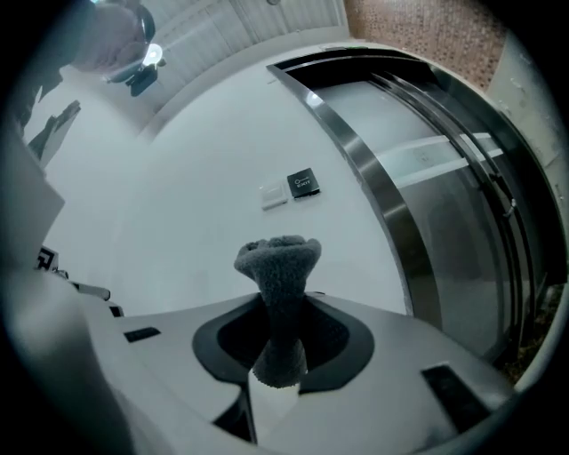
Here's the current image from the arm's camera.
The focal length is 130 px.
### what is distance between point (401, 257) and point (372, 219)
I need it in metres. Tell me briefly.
The vector from point (401, 257) to point (372, 219) has a length of 0.114 m.

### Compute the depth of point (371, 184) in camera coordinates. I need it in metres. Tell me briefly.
Point (371, 184) sits 0.300 m from the camera.

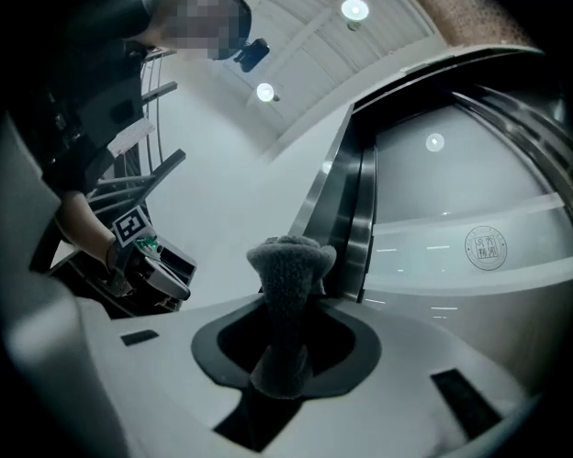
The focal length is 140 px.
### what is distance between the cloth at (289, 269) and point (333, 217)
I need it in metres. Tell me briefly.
The vector from the cloth at (289, 269) to point (333, 217) has a length of 0.428 m.

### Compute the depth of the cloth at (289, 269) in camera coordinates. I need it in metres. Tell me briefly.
The cloth at (289, 269) sits 0.082 m from the camera.

